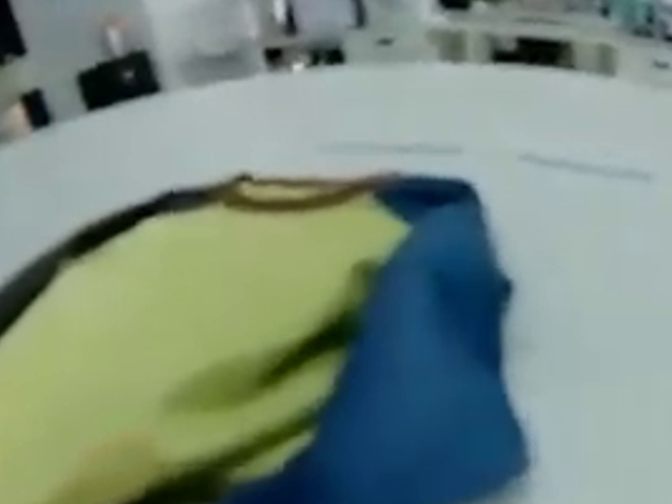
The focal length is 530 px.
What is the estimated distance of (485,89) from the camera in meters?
0.720

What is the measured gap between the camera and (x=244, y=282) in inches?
10.82

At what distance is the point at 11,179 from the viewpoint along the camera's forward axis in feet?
2.685

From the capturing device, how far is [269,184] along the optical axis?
41.4 centimetres

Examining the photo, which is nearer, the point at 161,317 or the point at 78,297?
the point at 161,317

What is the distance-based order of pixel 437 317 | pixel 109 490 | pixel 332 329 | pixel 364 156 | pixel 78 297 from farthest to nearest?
pixel 364 156
pixel 78 297
pixel 332 329
pixel 437 317
pixel 109 490

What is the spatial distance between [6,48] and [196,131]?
3.051 m

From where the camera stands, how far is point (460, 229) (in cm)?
24.8

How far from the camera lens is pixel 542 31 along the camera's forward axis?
87.41 inches

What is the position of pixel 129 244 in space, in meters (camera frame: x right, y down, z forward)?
(-0.144, -0.011, 0.356)

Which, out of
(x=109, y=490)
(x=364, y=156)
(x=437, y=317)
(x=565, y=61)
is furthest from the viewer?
(x=565, y=61)

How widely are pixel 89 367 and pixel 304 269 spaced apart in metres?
0.120

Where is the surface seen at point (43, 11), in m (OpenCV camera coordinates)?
(-1.607, -1.617, 2.615)

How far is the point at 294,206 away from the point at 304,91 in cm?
54.8

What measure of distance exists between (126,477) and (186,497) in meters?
0.023

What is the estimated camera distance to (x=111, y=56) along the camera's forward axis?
2.566m

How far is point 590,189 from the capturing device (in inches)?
14.20

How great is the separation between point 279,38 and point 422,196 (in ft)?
8.166

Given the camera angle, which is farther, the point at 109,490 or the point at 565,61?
the point at 565,61

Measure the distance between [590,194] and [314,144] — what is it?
0.272 metres

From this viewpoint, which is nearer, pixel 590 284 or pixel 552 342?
pixel 552 342

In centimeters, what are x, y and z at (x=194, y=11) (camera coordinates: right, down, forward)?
(-73.9, -147.0, 279.3)

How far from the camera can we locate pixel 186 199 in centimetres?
41.3
